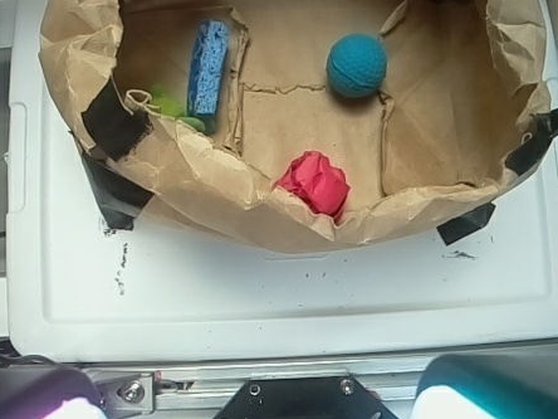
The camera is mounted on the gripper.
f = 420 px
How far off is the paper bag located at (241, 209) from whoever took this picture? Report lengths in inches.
6.7 in.
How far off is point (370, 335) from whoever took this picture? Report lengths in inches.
10.9 in.
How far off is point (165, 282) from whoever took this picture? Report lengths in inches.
10.8 in.
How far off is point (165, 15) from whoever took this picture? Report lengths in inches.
12.0 in.
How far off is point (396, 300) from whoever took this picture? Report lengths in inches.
11.1 in.
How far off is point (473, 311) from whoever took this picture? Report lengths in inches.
11.2 in.
